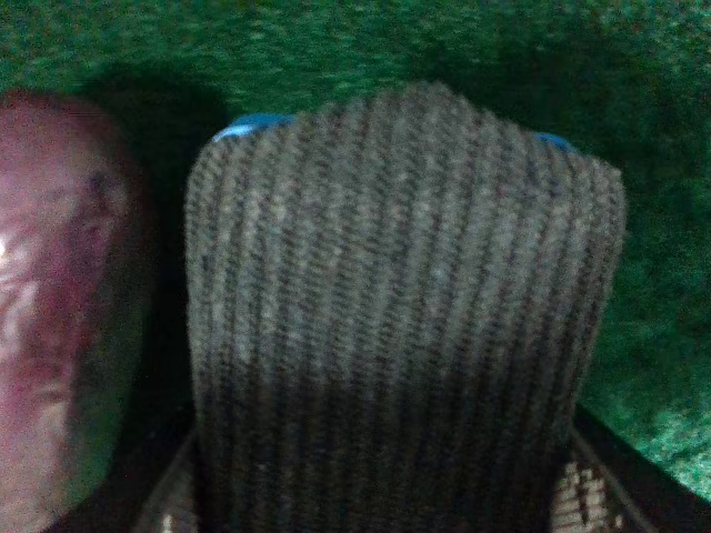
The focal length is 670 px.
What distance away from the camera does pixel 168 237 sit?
150mm

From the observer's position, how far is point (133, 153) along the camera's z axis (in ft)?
0.386

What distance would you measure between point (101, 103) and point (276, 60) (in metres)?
0.038

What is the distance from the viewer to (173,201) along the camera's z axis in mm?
148

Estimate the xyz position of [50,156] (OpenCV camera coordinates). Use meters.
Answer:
(-0.048, -0.018, 0.108)

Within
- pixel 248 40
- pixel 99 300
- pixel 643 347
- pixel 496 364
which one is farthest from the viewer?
pixel 643 347

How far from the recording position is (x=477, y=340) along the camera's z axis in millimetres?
91

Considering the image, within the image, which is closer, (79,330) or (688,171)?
(79,330)

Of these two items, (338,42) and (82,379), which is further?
(338,42)

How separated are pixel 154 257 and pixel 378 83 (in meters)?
0.060

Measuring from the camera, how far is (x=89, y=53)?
0.140 metres

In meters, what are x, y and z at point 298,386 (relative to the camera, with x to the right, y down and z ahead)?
(-0.008, 0.016, 0.092)

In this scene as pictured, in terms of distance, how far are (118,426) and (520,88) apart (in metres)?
0.109

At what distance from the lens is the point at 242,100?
0.145 metres

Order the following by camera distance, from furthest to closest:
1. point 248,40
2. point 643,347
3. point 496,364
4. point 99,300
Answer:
point 643,347 > point 248,40 > point 99,300 > point 496,364

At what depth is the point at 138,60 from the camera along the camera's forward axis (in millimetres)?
141

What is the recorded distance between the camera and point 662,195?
158 mm

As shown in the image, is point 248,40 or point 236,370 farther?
point 248,40

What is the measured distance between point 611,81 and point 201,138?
0.298ft

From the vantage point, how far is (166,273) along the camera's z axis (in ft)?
0.499

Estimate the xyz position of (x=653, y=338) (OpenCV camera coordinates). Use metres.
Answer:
(0.072, 0.017, 0.167)

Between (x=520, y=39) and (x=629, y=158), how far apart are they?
1.46 inches
